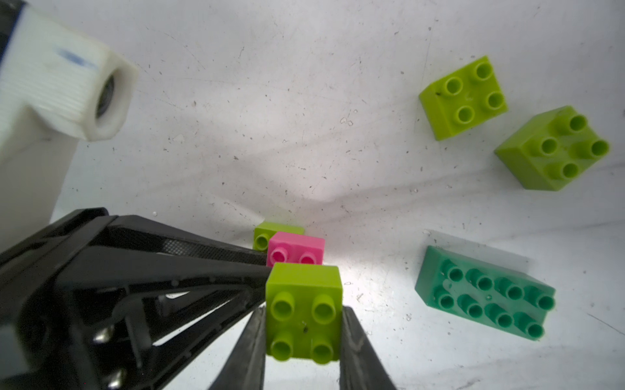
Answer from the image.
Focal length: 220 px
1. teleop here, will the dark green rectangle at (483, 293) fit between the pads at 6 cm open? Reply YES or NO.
YES
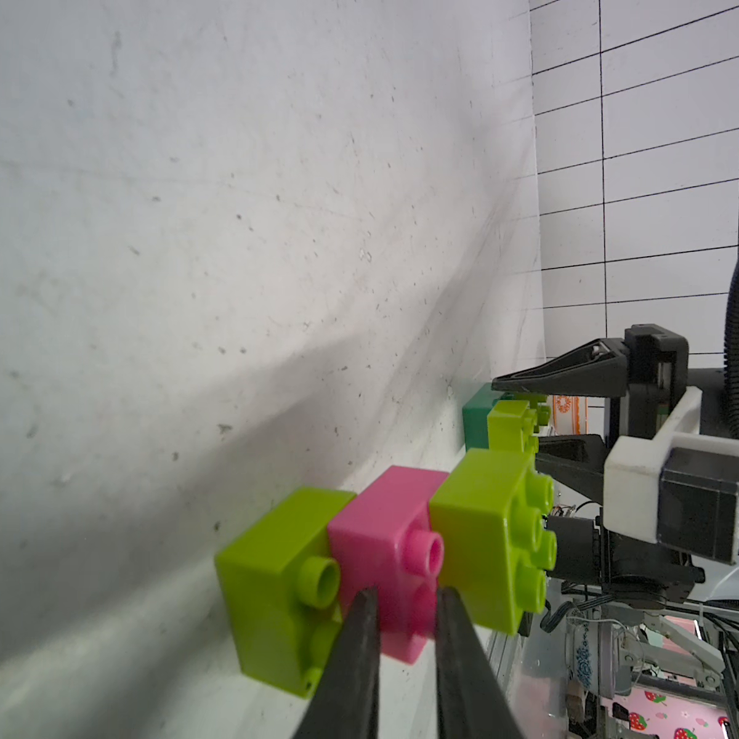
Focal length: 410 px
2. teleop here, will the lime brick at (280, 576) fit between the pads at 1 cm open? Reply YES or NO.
NO
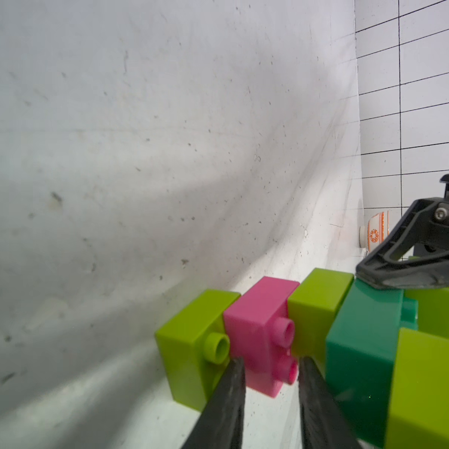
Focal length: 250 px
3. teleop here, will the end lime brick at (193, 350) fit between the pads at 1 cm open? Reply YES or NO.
NO
